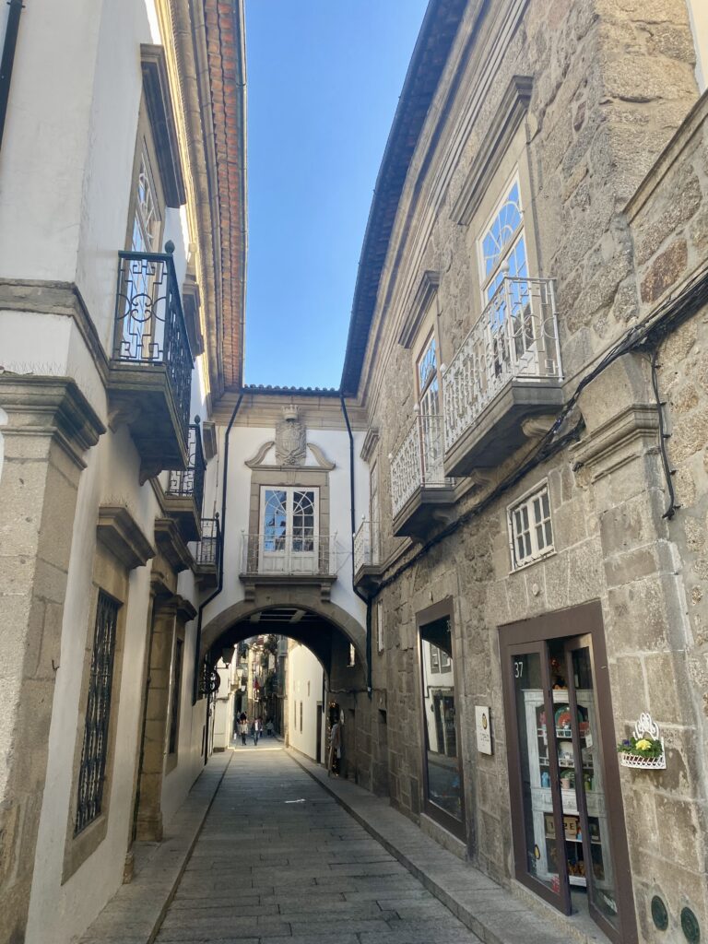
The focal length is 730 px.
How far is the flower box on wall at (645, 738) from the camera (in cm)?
364.6
